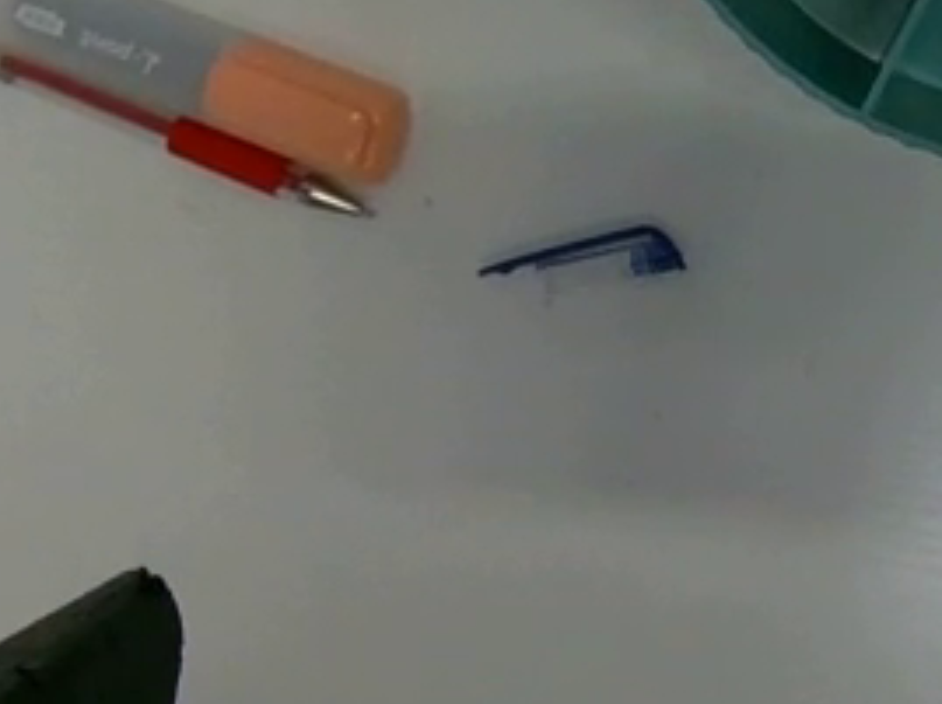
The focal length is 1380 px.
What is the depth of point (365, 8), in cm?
32.5
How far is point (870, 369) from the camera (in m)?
0.327
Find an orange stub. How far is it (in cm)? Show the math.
Location: (334, 120)
Edge pixels: (210, 73), (403, 147)
Span in the image = sqrt((403 - 210)^2 + (147 - 73)^2) = 207 px
Physical span: about 4.9 cm
Depth = focal length * physical span / span in the image = 1380 * 4.9 / 207 = 32.7 cm
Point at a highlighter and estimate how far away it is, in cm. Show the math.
Location: (180, 64)
Edge pixels: (156, 114), (193, 16)
Span in the image = sqrt((193 - 156)^2 + (114 - 16)^2) = 105 px
Physical span: about 2.6 cm
Depth = focal length * physical span / span in the image = 1380 * 2.6 / 105 = 34.2 cm
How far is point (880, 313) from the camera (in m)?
0.322
